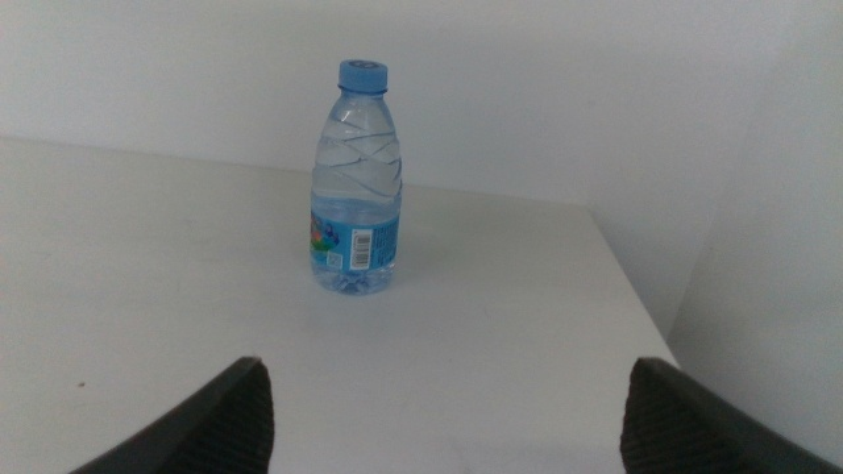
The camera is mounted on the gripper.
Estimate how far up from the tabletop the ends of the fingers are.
6.5 inches.

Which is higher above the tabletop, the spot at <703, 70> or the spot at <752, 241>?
The spot at <703, 70>.

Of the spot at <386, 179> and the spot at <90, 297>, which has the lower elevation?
The spot at <90, 297>.

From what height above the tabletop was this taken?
9.7 inches.

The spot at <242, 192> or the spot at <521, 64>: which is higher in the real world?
The spot at <521, 64>.

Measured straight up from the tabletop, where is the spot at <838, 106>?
6.6 inches.

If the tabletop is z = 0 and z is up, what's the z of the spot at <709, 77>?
6.3 inches.

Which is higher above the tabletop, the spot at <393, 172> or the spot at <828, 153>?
The spot at <828, 153>.

